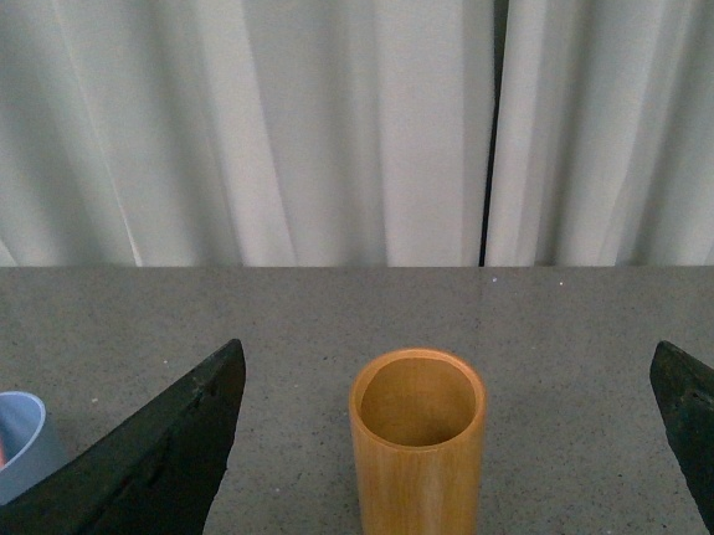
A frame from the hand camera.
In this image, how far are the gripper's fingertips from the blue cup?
333 millimetres.
